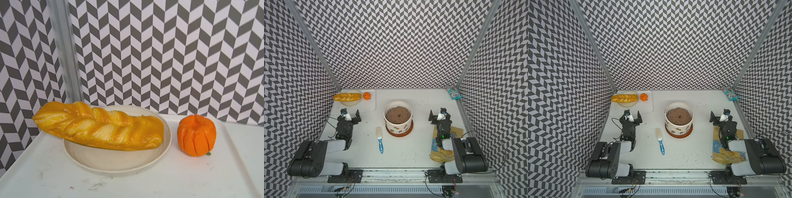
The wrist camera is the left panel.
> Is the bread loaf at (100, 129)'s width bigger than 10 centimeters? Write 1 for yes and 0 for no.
0
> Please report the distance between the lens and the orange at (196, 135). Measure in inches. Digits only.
12.7
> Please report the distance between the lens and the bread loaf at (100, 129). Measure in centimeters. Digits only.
32.2
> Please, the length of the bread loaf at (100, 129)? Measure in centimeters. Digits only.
23.0
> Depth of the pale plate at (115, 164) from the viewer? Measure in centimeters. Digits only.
32.0
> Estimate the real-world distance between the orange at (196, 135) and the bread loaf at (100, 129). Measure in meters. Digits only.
0.166
